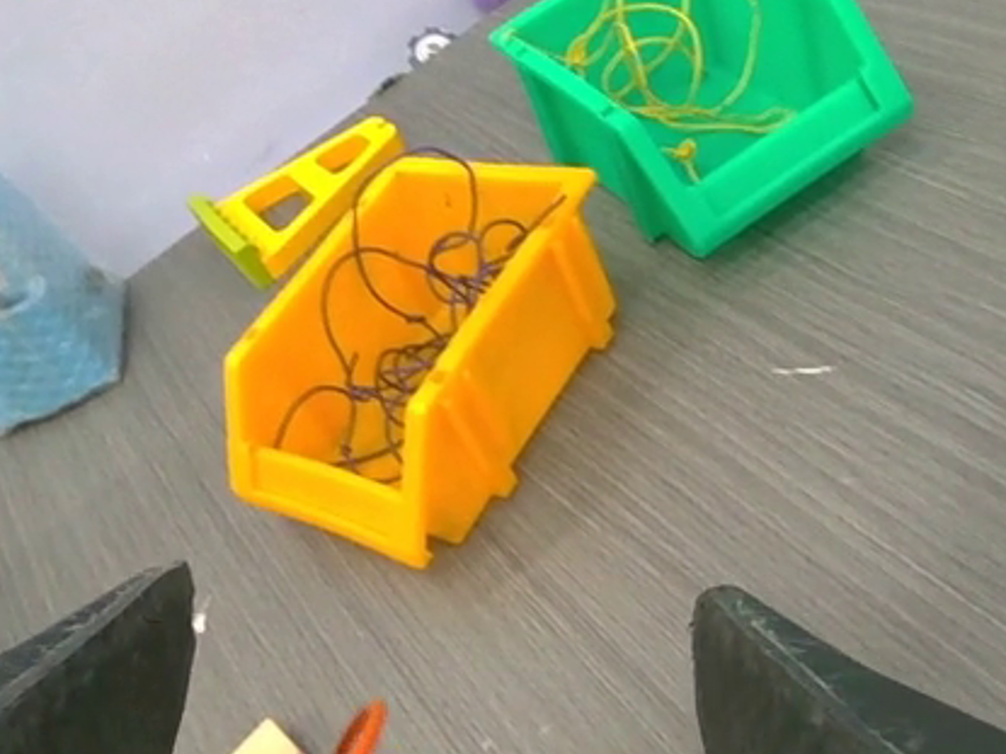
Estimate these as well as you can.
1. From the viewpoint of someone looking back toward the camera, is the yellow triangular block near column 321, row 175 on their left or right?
right
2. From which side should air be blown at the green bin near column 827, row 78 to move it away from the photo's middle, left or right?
left
